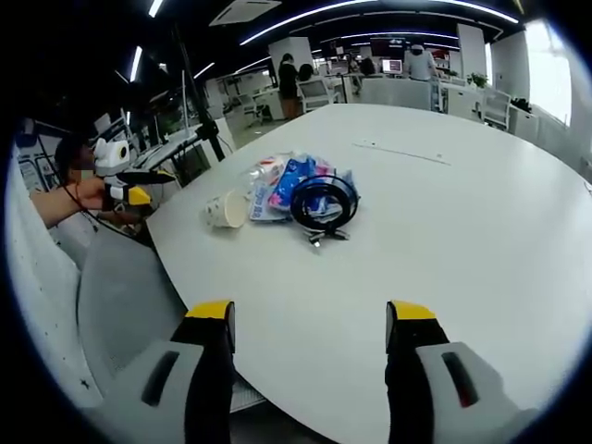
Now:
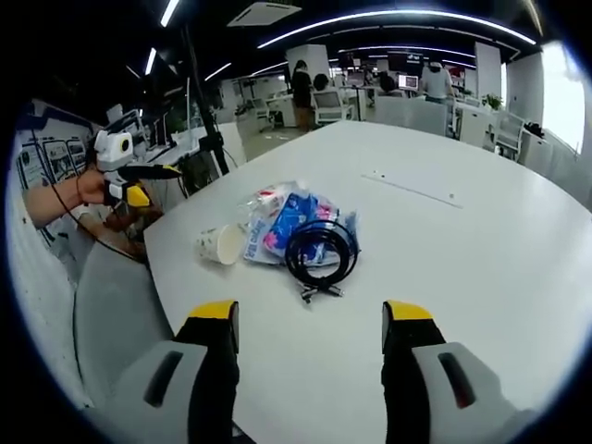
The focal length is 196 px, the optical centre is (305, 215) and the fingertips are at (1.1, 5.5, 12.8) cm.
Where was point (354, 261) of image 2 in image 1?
[355, 208]
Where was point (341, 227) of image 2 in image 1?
[340, 180]
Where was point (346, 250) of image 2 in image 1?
[346, 200]
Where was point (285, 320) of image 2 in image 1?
[295, 266]
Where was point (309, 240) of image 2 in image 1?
[311, 194]
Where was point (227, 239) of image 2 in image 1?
[232, 204]
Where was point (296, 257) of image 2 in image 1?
[301, 209]
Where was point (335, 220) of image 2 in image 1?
[333, 175]
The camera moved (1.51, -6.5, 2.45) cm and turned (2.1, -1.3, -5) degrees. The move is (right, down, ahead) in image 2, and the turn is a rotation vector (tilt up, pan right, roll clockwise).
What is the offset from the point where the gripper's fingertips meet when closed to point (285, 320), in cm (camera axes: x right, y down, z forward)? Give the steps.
In image 1: (295, 266)
Lens distortion: too large to triangulate
Depth ≈ 24.5 cm
Right of the camera ≈ -2.9 cm
Down from the camera ≈ 14.7 cm
From the fingertips = (right, down, depth) − fingertips = (-2.9, 14.7, 24.5) − (1.1, 5.5, 12.8) = (-4.0, 9.2, 11.7) cm
Between the fingers? no
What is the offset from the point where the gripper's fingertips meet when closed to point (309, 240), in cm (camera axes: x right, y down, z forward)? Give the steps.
In image 1: (311, 194)
Lens distortion: small
With the camera's turn undone = (311, 194) rotated by (-2.1, 1.3, 5) degrees = (317, 202)
Shift in y = 202 − 240 = -38 px
Pixels from centre = 202 − 215 = -13 px
Depth = (focal length × move down − pixels from centre × move ahead) / shift = (196 × (-6.5) − (-13) × 2.45) / (-38) = (-1274 − (-31.85)) / (-38) = -1242.15 / (-38) = 32.7 cm
Right of the camera ≈ 0.6 cm
Down from the camera ≈ 4.0 cm
From the fingertips = (right, down, depth) − fingertips = (0.6, 4.0, 32.7) − (1.1, 5.5, 12.8) = (-0.5, -1.5, 19.9) cm
Between the fingers? no
